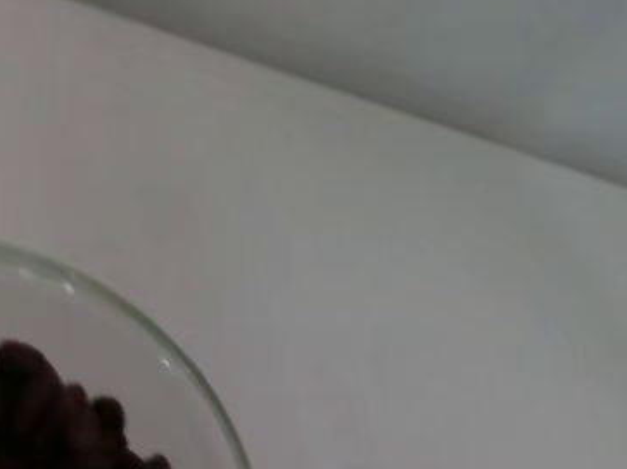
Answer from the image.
Can you tell me whether the spot at (x=213, y=231) or the spot at (x=460, y=128) is closer to the camera? Answer: The spot at (x=213, y=231).
Depth to the spot at (x=572, y=6), please. No need to be exact. Answer: The camera is 48cm from the spot at (x=572, y=6).
In this picture, how far from the camera is the spot at (x=570, y=343)? No need to be exact. Answer: About 45cm from the camera.
In terms of depth, which comes first from the camera: the spot at (x=487, y=407) or the spot at (x=360, y=16)? Answer: the spot at (x=487, y=407)
For the log: distance between the spot at (x=460, y=128) and the spot at (x=451, y=131)? No need to be exact. Answer: Estimated: 3cm.
What is the distance between the camera and the spot at (x=451, y=131)? No need to be exact. Answer: The depth is 50cm.
Q: distance between the spot at (x=570, y=343) and the spot at (x=487, y=407)? No need to be exact. Answer: Looks like 9cm.
